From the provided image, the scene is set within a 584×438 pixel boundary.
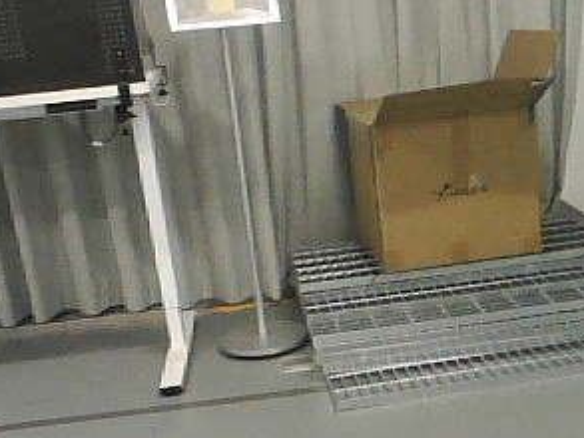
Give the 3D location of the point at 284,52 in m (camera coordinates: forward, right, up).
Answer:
(3.248, -0.023, 0.541)

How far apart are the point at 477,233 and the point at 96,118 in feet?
3.616

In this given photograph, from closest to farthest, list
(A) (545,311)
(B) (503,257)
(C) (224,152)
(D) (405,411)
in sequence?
(D) (405,411)
(A) (545,311)
(B) (503,257)
(C) (224,152)

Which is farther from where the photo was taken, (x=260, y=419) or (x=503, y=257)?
(x=503, y=257)

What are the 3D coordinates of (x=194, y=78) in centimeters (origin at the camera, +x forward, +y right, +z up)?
(321.0, -30.8, 44.7)

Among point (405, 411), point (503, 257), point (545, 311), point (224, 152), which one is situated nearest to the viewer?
point (405, 411)

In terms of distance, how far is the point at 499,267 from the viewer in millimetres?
2817

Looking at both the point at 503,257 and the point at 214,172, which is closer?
the point at 503,257

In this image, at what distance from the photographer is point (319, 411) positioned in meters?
2.445

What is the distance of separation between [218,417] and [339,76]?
132.2 cm

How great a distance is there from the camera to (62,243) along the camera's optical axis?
3289 mm

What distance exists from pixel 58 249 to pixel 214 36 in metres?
0.860

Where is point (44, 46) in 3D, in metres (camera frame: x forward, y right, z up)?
(2.529, -0.604, 0.423)

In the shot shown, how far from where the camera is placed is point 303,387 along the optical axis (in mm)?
2614

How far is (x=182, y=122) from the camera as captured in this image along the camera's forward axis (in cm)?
323.6

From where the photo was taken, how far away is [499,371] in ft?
8.260

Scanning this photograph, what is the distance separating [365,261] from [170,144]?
762 mm

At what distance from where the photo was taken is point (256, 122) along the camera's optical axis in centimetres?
322.1

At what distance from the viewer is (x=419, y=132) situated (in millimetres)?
2734

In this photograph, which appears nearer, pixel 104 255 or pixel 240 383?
pixel 240 383

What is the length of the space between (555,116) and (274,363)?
4.315 ft

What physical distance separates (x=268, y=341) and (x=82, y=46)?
0.985 m

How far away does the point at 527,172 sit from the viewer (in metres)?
2.793
